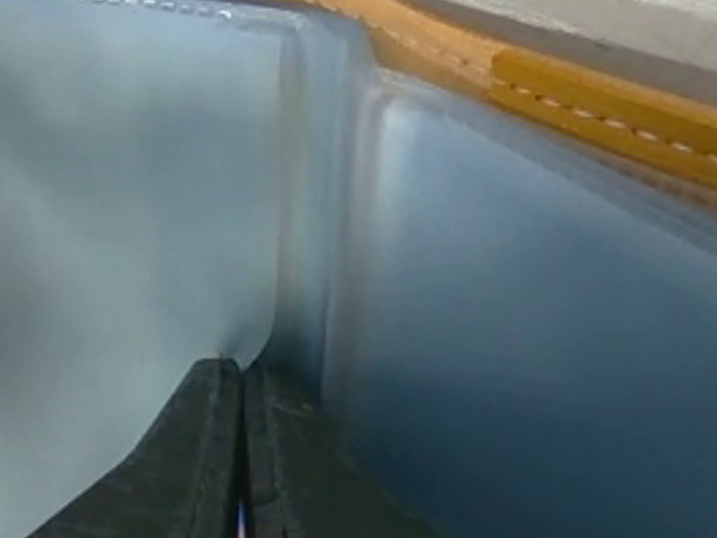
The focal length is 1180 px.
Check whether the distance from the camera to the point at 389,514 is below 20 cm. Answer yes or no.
Yes.
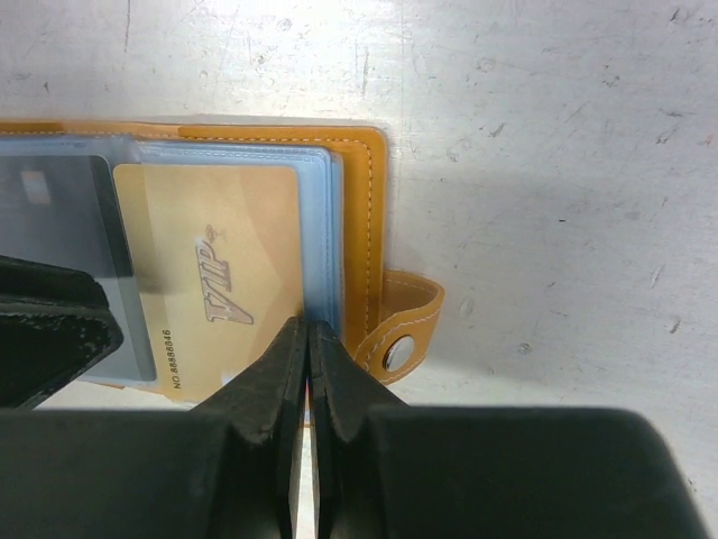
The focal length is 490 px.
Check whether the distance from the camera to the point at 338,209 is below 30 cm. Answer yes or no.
Yes.
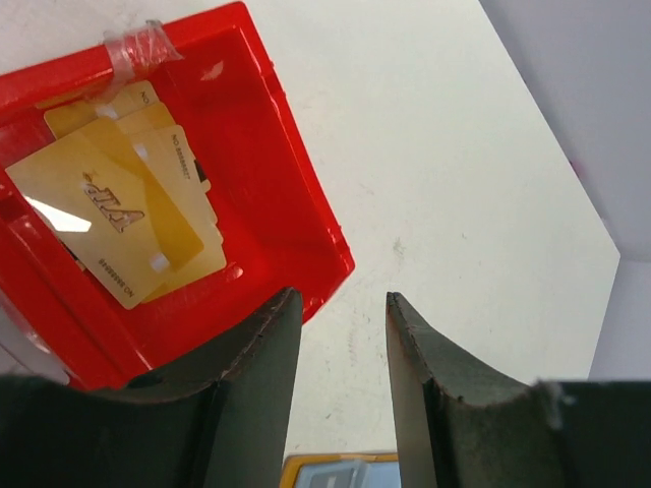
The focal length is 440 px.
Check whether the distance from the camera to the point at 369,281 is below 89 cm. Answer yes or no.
Yes.
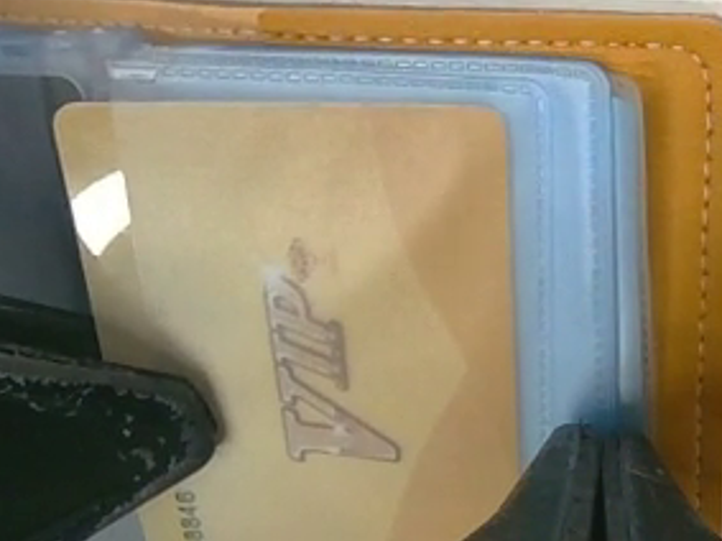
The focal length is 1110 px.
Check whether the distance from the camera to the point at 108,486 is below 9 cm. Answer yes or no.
No.
